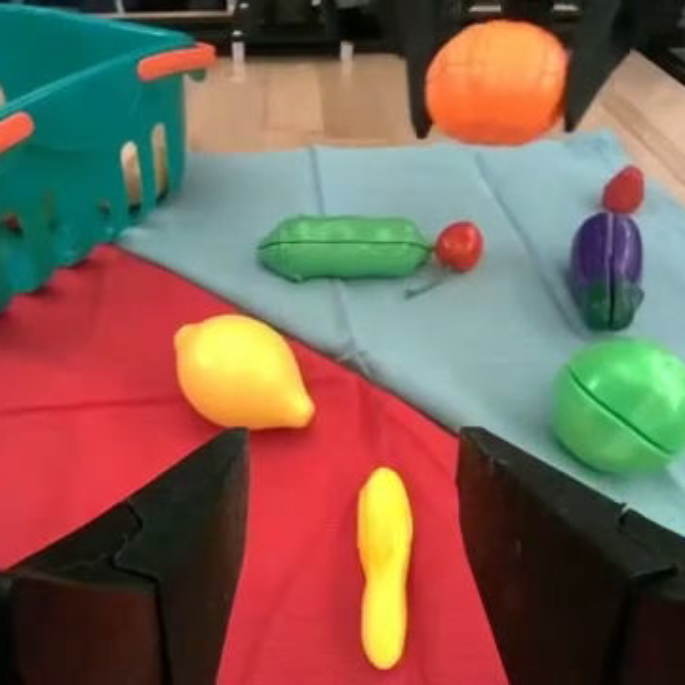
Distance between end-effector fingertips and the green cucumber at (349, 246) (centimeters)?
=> Approx. 21.0 centimeters.
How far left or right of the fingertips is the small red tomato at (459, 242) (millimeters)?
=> 71 millimeters right.
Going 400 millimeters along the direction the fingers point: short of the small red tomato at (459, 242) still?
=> No.
